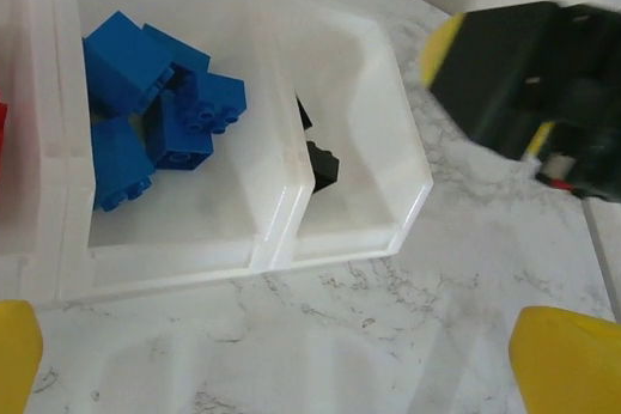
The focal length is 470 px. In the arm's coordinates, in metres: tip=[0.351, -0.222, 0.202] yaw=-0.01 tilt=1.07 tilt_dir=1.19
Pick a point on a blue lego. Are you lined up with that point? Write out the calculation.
Blue lego: at (123, 169)
Spot straight below the gripper: (69, 369)
Error right in the picture ≈ 0.002 m
Error up in the picture ≈ 0.101 m
Picture right, in the arm's axes = (cos(yaw), sin(yaw)) = (cos(-0.01), sin(-0.01)) = (1.000, -0.010)
Picture up, in the arm's axes = (-sin(yaw), cos(yaw)) = (0.010, 1.000)
Move = error right × picture right + error up × picture up = 0.002 × (1.000, -0.010) + 0.101 × (0.010, 1.000) = (0.003, 0.101) m
Target = tip + move = (0.351, -0.222) + (0.003, 0.101) = (0.354, -0.121) m
Distance to move = √(0.003² + 0.101²) = 0.101 m
Lined up (within 0.02 m)? 0.101 ≥ 0.02, so no
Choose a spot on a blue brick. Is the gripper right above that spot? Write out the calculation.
Blue brick: at (212, 99)
Spot straight below the gripper: (69, 369)
Error right in the picture ≈ 0.037 m
Error up in the picture ≈ 0.142 m
Picture right, in the arm's axes = (cos(yaw), sin(yaw)) = (cos(-0.01), sin(-0.01)) = (1.000, -0.010)
Picture up, in the arm's axes = (-sin(yaw), cos(yaw)) = (0.010, 1.000)
Move = error right × picture right + error up × picture up = 0.037 × (1.000, -0.010) + 0.142 × (0.010, 1.000) = (0.038, 0.142) m
Target = tip + move = (0.351, -0.222) + (0.038, 0.142) = (0.389, -0.080) m
Distance to move = √(0.038² + 0.142²) = 0.147 m
Lined up (within 0.02 m)? 0.147 ≥ 0.02, so no
